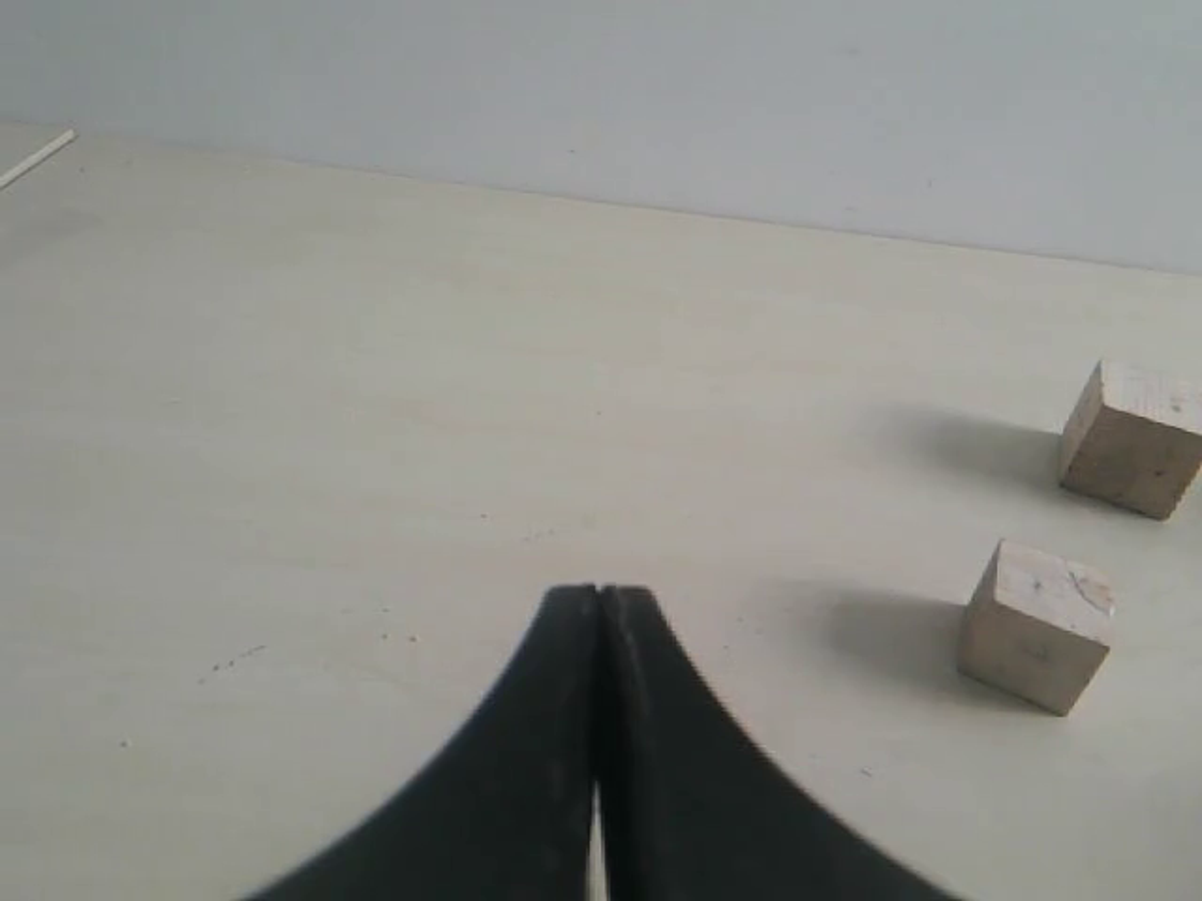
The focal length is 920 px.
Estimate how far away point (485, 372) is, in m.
0.475
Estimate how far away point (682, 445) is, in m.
0.443
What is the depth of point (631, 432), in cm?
44.6
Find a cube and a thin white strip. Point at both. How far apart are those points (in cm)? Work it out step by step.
Cube: pixel (1037, 629), depth ~ 32.5 cm
Thin white strip: pixel (64, 139), depth ~ 64.6 cm
Offset in the image plane ~ 58.4 cm
Depth offset = 64.6 - 32.5 = 32.1 cm
Total distance = sqrt(offset in the image plane**2 + depth offset**2) = sqrt(58.4**2 + 32.1**2) = 66.6 cm
